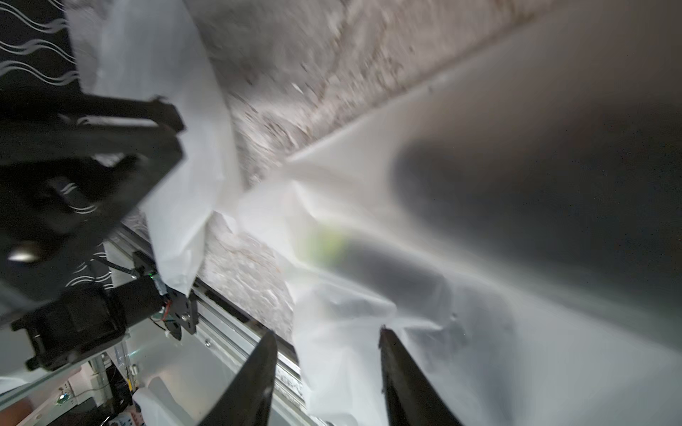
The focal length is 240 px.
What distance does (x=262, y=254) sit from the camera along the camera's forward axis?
0.254 meters

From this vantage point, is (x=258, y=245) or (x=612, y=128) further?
(x=258, y=245)

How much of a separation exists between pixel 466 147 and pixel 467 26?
0.058 metres

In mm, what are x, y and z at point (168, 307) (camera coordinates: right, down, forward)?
(-266, 153, 393)

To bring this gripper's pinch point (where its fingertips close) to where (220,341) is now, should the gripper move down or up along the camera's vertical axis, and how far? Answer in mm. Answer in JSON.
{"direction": "down", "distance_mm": 126}

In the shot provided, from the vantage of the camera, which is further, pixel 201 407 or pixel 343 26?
pixel 201 407

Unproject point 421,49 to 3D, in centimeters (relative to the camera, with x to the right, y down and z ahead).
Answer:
(5.3, -8.6, 13.8)

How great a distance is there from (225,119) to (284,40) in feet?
0.315

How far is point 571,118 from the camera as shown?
112 mm

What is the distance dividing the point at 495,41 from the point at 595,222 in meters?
0.096

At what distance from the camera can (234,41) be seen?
8.32 inches

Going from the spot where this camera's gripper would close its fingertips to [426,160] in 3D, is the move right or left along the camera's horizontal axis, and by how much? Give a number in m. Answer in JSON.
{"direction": "right", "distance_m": 0.058}

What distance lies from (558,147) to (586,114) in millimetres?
15

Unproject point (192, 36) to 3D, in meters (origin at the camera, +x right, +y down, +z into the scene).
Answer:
(-0.139, -0.161, 0.240)

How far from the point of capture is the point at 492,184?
0.133 metres

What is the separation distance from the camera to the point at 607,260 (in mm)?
115

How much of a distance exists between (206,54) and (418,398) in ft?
0.958

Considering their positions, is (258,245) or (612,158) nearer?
(612,158)

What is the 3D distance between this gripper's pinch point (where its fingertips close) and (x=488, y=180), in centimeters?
11.6

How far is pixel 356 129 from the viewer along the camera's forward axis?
0.169m

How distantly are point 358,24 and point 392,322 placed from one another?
0.636 feet

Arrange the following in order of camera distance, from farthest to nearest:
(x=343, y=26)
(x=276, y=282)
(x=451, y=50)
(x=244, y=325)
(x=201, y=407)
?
(x=201, y=407)
(x=244, y=325)
(x=276, y=282)
(x=343, y=26)
(x=451, y=50)

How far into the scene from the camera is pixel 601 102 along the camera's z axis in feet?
0.347

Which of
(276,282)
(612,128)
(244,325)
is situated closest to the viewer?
(612,128)

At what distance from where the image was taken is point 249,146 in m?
0.229

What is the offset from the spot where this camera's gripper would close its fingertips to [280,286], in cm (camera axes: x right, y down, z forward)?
(-5.2, 2.5, 15.3)

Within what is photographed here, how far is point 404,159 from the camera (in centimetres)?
15.3
